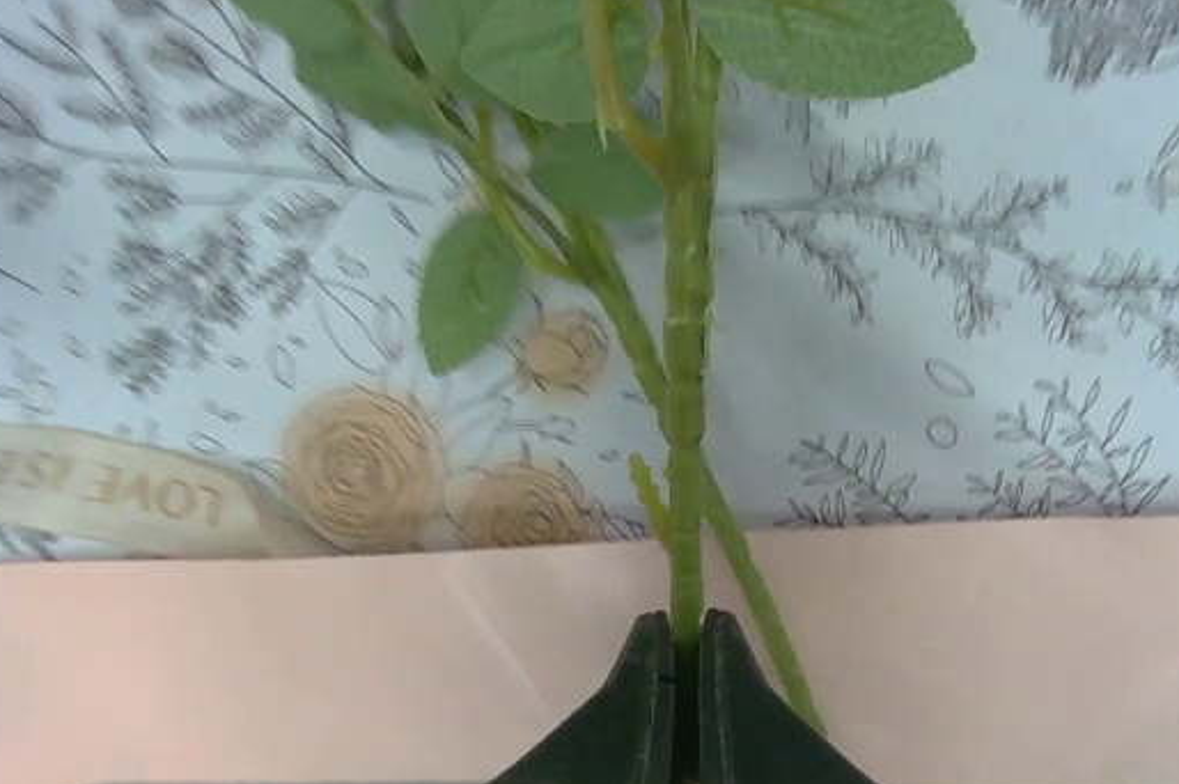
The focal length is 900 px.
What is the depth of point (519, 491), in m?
0.20
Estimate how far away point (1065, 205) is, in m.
0.18
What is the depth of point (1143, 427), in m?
0.18
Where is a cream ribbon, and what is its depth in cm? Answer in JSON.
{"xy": [141, 498], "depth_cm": 21.6}
